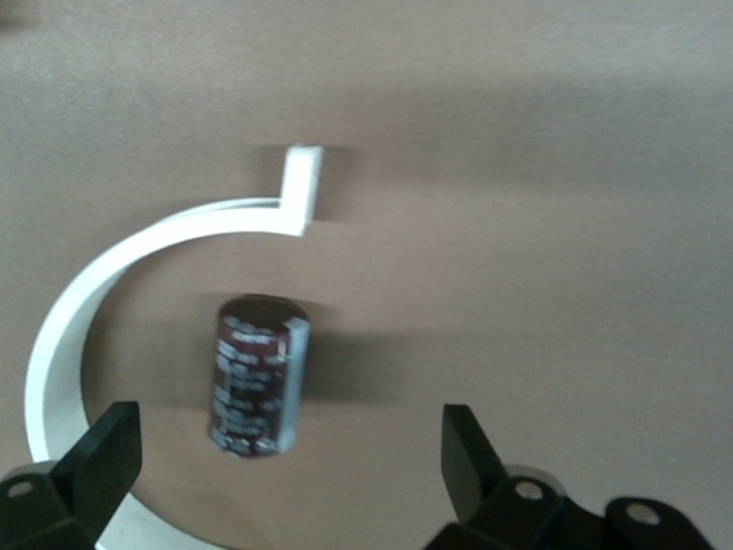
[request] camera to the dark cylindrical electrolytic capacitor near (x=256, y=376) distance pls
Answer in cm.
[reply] ~15.8cm
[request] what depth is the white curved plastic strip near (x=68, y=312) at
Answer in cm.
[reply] ~16.0cm
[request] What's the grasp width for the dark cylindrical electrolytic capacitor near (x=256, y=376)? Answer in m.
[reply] ~0.029m
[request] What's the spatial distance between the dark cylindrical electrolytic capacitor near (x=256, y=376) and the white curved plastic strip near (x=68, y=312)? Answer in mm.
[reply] ~63mm
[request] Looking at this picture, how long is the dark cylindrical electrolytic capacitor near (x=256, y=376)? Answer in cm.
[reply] ~5.3cm
